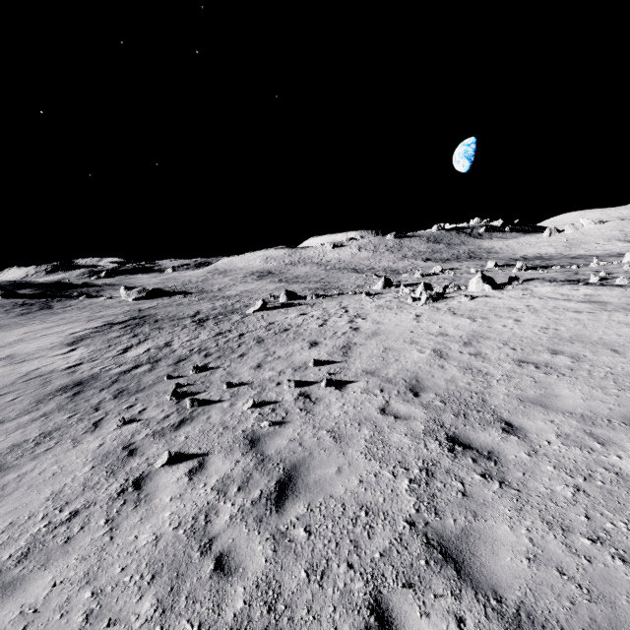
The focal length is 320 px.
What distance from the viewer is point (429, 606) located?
3.15m

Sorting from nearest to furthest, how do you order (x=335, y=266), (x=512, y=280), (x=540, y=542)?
(x=540, y=542)
(x=512, y=280)
(x=335, y=266)

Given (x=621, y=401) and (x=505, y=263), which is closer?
(x=621, y=401)

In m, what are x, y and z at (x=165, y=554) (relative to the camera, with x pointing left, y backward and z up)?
(1.98, -4.18, -3.18)

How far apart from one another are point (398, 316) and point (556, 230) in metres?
84.5

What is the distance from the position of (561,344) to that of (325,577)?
29.3 feet

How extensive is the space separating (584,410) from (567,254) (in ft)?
220

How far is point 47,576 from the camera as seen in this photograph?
412cm

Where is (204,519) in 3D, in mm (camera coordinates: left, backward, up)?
(1647, -4684, -3037)

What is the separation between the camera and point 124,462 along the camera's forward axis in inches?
259

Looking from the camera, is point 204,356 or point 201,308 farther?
point 201,308

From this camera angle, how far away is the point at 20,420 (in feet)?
32.3

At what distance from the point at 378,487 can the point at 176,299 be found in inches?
1896

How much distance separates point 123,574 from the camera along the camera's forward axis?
3.98 metres

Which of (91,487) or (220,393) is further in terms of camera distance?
(220,393)

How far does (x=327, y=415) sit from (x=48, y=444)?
7063 millimetres

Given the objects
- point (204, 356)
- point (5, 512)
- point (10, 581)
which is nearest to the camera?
point (10, 581)

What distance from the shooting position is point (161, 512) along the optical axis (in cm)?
496

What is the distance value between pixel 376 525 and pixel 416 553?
60 centimetres

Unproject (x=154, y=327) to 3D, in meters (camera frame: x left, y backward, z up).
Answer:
(13.20, -25.84, -1.01)

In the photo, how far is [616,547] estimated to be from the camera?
3.43 metres

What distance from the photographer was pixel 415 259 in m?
74.2

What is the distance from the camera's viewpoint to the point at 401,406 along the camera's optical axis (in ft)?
23.3
